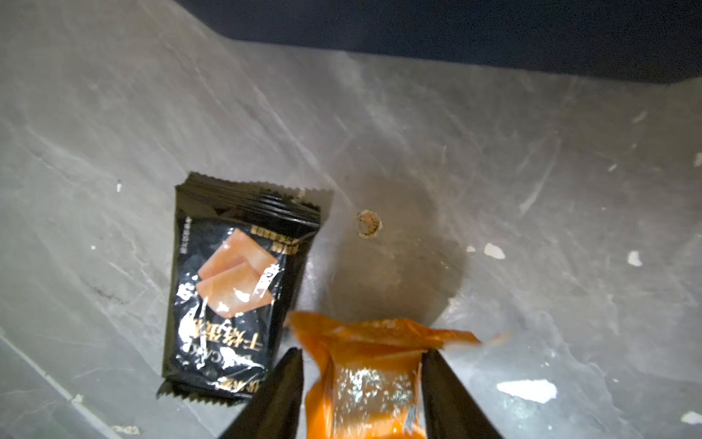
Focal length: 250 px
Question: How far the fingers are from the orange cookie at pixel <364, 388>? (in millimetres)
Answer: 12 mm

